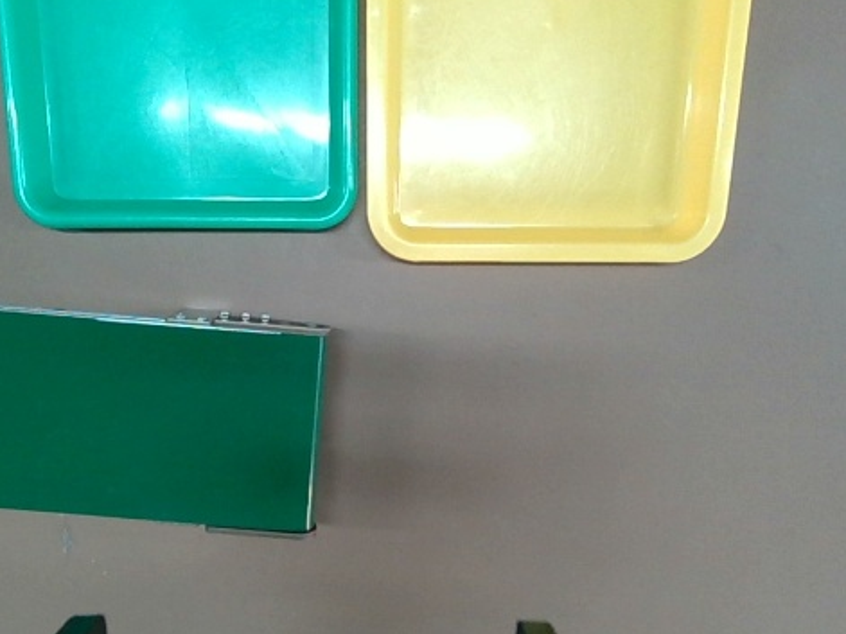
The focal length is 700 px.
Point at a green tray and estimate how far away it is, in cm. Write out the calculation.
Position in the image: (182, 85)
Edge pixels: (4, 90), (356, 90)
Size in the image = 356 - 4 = 352 px
Physical size: about 25.2 cm
Depth = focal length * physical size / size in the image = 700 * 25.2 / 352 = 50.1 cm
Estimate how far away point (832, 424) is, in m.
0.572
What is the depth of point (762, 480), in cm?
58.3
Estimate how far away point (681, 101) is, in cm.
51.2
